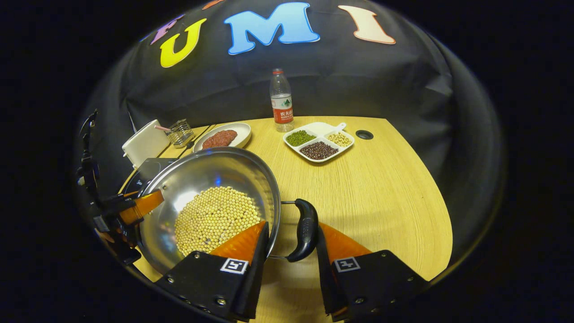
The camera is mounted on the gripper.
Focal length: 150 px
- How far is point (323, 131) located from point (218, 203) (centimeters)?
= 33.3
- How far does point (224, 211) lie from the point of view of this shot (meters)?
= 0.204
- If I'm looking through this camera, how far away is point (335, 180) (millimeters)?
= 269
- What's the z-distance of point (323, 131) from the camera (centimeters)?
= 38.9
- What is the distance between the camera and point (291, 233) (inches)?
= 7.8
